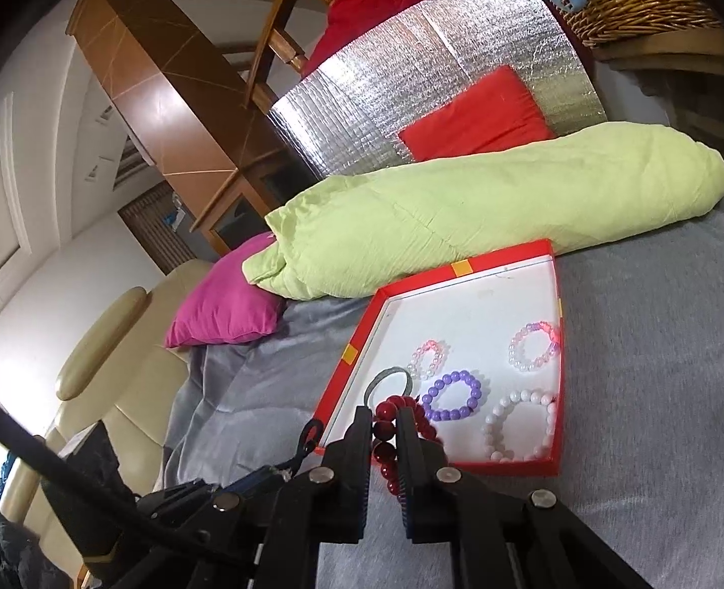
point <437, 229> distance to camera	15.3 in
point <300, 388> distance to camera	18.6 in
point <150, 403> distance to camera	27.4 in
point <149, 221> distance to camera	154.7 in
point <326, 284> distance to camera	21.0 in
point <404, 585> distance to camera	5.8 in
